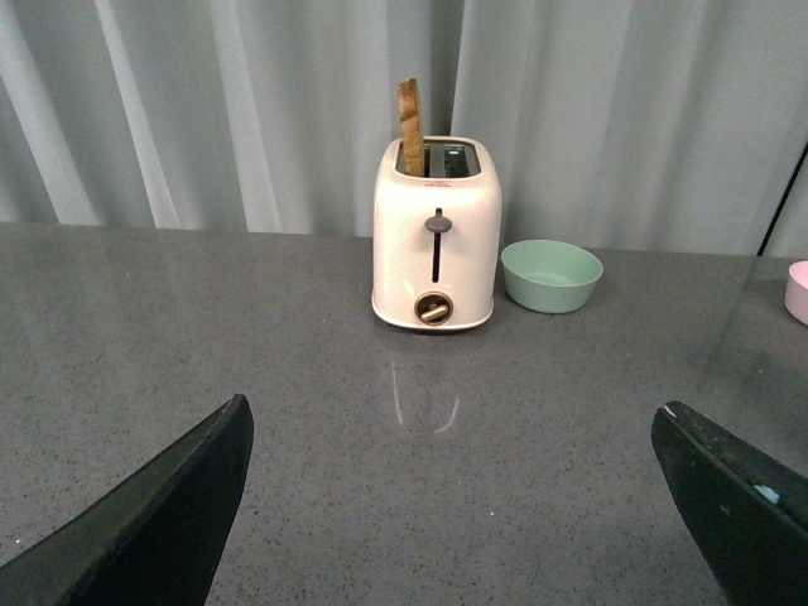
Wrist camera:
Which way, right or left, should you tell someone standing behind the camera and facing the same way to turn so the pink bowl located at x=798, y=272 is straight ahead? right
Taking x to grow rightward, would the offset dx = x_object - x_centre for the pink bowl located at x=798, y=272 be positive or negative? positive
